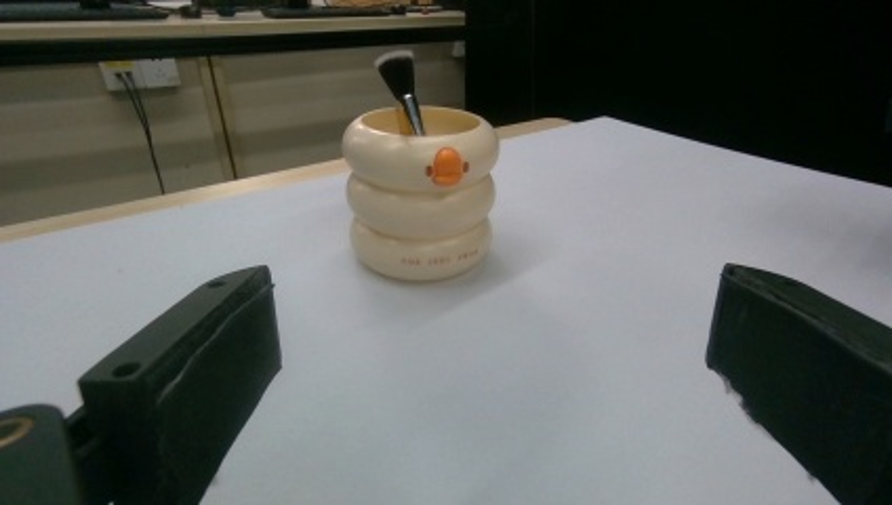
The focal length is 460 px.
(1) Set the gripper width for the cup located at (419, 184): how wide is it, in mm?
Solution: 95 millimetres
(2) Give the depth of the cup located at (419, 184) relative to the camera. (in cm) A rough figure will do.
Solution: 27 centimetres
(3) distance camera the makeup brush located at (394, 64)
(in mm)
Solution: 310 millimetres
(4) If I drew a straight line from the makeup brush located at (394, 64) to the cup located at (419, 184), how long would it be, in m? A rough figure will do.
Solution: 0.10 metres
